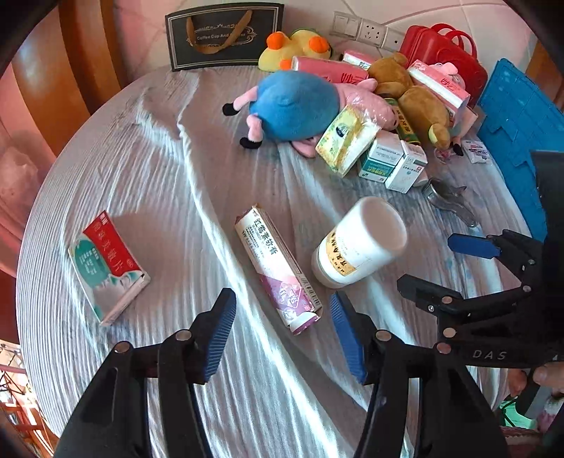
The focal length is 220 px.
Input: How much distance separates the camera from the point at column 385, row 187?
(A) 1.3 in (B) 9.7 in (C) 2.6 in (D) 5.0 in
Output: B
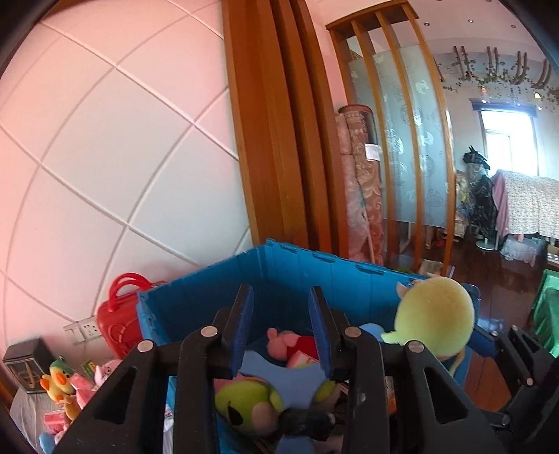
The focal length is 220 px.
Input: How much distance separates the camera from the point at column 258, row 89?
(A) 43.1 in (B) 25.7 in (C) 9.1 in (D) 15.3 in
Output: B
